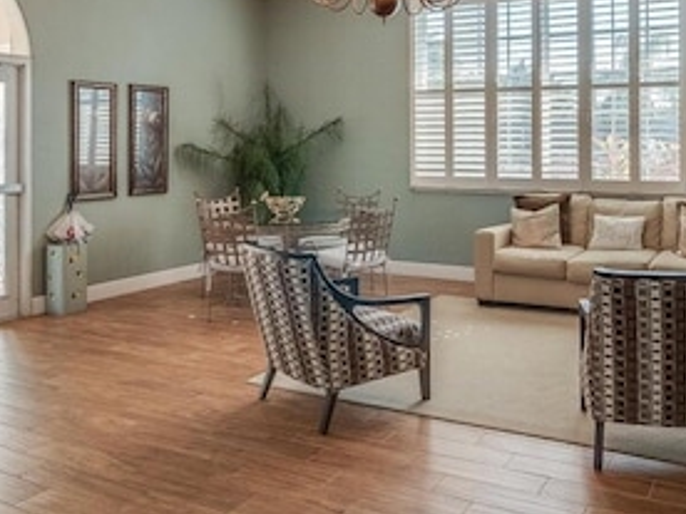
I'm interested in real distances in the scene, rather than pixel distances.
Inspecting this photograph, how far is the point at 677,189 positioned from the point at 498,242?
68.4 inches

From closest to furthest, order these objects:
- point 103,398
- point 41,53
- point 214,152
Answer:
point 103,398
point 41,53
point 214,152

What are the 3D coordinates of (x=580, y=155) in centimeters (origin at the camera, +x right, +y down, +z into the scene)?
(229, -99, 658)

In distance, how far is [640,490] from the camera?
287 cm

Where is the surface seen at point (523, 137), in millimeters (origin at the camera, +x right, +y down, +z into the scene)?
(1816, -1203, 6913)

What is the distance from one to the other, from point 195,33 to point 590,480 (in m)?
6.30

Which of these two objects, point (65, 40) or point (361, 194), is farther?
point (361, 194)

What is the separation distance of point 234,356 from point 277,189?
3.27 meters

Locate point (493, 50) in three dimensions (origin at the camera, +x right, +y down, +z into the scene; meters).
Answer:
(1.53, -2.10, 6.96)

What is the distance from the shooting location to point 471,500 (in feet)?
9.61

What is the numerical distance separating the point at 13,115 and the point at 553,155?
4730 millimetres

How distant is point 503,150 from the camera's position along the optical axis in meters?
7.05

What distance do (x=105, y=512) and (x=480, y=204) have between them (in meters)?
5.05

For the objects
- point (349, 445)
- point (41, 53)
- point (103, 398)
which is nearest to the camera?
point (349, 445)

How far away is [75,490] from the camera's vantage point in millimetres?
3266

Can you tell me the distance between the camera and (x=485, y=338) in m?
5.22

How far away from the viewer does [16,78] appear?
20.7ft

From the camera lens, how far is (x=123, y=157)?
7192mm

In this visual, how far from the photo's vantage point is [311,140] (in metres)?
8.27

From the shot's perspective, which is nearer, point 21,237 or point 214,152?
point 21,237

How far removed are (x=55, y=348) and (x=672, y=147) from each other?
5222 millimetres

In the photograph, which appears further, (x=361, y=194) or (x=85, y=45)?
(x=361, y=194)

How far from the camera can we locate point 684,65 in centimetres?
593
